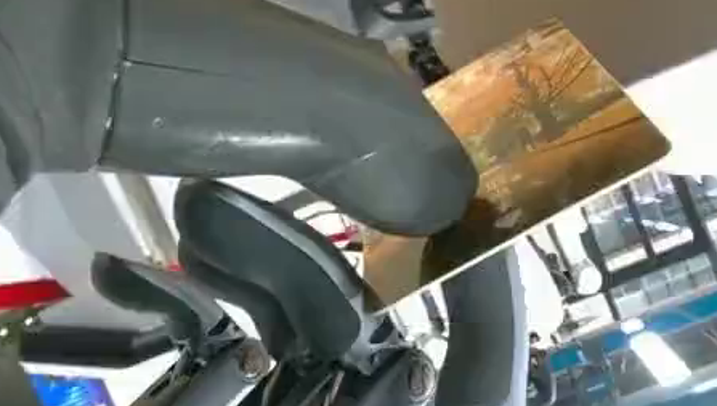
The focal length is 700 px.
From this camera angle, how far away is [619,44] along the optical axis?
1.026 feet

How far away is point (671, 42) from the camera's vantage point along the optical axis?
0.306 m

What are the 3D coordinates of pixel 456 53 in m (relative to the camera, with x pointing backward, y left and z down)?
(-0.335, -0.047, -0.070)

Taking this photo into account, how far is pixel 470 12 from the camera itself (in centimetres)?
33.8

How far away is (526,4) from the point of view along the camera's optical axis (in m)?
0.330

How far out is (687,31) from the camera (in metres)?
0.305

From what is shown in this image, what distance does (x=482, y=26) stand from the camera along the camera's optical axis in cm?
33.4

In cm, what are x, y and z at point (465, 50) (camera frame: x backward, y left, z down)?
(-33.4, -5.2, -7.2)

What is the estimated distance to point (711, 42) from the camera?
0.301m

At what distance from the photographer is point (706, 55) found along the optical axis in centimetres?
30.0

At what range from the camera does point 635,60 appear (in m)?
0.309
